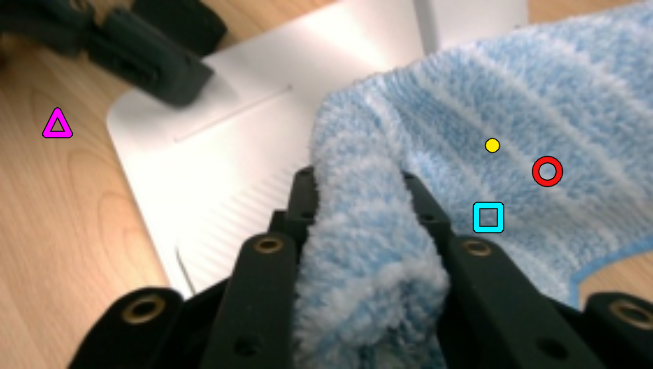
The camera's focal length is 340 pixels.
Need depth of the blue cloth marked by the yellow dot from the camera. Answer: about 11.6 centimeters
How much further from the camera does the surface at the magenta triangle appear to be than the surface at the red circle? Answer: about 4.9 centimeters
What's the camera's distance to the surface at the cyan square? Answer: about 11.4 centimeters
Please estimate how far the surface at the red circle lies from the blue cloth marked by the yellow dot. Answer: about 2.0 centimeters
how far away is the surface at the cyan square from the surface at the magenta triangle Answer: about 19.7 centimeters
